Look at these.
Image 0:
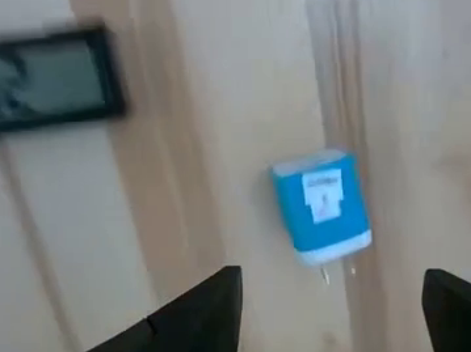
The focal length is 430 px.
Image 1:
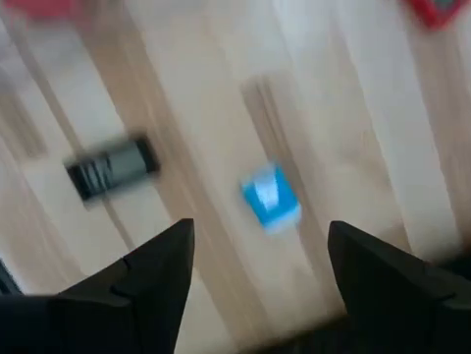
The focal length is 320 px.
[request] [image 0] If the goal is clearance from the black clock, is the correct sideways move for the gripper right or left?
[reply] Right
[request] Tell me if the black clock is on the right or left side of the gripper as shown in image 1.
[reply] Left
